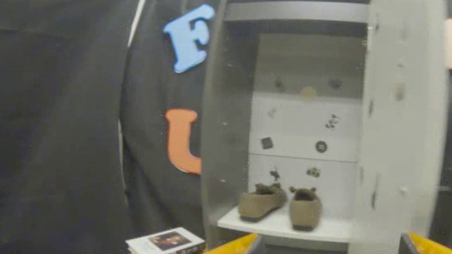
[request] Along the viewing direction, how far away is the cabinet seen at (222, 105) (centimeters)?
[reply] 69.8 cm.
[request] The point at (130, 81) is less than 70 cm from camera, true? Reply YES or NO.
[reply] NO.
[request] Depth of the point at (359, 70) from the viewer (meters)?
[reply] 0.727 m.
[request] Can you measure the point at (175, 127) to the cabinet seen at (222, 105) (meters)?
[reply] 0.611 m.
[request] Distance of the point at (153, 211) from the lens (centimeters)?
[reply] 127.4 cm.
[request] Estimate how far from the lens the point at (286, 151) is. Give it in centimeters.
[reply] 81.2 cm.
